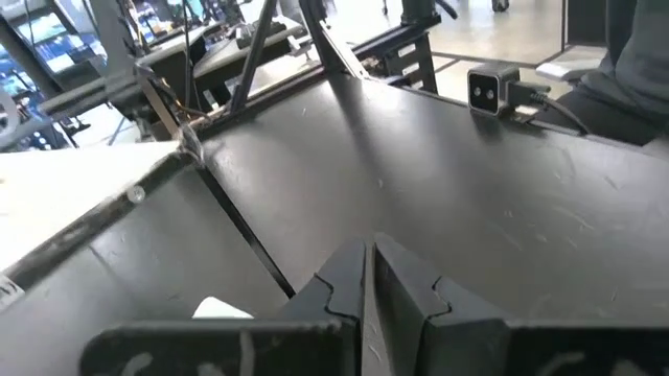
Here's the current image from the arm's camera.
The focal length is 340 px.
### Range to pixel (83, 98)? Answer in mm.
Roughly 980 mm from the viewpoint.

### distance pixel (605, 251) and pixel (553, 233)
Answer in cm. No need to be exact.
Roughly 3 cm.

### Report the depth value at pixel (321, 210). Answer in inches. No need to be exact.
Somewhere near 13 in.

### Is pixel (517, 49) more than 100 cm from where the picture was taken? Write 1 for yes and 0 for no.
1

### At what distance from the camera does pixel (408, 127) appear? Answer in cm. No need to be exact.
Depth: 41 cm.

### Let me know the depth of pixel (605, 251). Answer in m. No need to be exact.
Depth: 0.20 m.

